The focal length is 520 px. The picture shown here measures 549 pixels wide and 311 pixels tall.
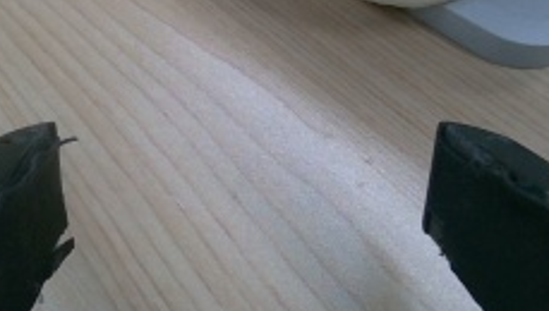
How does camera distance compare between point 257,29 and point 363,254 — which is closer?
point 363,254

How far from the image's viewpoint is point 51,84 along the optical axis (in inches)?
7.13

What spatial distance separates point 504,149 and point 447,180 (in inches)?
0.45

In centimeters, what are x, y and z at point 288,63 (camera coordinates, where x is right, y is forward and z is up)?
(0.4, 17.5, 3.1)

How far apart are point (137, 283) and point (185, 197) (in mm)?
29

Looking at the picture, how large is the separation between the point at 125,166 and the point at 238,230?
44mm

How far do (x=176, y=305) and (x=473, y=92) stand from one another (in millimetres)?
109

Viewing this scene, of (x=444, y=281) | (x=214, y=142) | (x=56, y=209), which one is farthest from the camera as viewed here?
(x=214, y=142)

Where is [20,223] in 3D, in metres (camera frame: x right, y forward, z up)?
(-0.038, 0.074, -0.010)

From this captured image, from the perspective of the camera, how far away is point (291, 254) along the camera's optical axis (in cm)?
15.3

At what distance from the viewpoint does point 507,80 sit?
0.166 meters

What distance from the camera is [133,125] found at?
17.2 centimetres

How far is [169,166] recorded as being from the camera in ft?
0.544

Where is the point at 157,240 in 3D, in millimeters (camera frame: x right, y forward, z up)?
(-36, 157, -26)

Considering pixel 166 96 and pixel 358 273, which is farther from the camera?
pixel 166 96

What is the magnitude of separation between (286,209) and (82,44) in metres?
0.099

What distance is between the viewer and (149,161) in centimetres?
16.7

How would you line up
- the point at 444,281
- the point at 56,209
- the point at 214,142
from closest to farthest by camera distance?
the point at 56,209 < the point at 444,281 < the point at 214,142

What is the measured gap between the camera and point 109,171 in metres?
0.167

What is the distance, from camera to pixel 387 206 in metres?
0.155

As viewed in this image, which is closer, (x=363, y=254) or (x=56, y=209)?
(x=56, y=209)

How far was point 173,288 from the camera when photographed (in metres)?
0.152

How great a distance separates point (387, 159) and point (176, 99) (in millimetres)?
70
